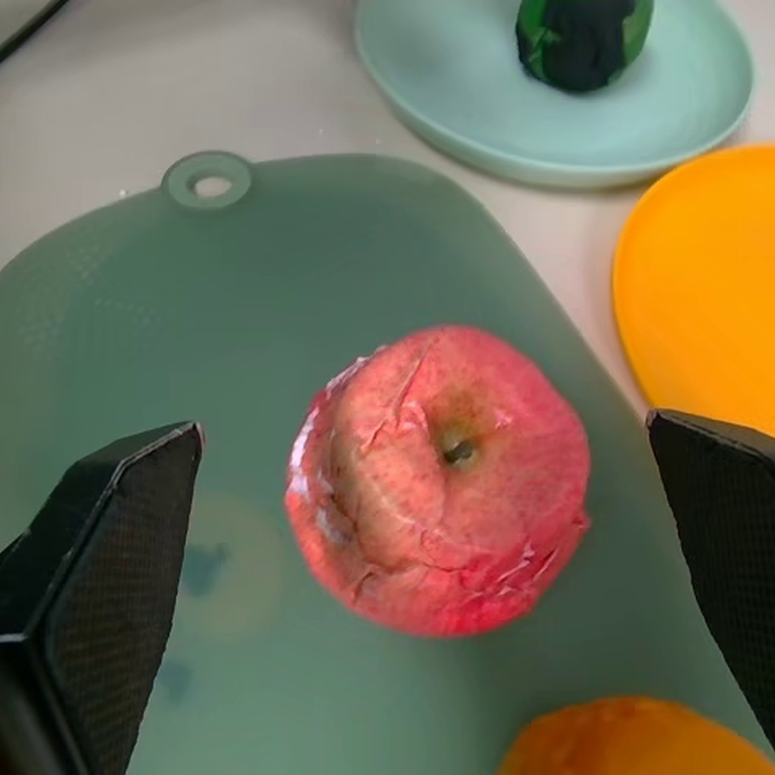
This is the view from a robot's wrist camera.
<question>Report the vector from the camera to the apple as three numbers in centimetres, with axes x forward, y left, z up.</question>
<answer>(14.9, -1.7, -2.1)</answer>
<question>position of the dark green-and-black ball wrt camera, x forward, y left, z up, units centimetres?</question>
<answer>(29.6, -10.0, 16.5)</answer>
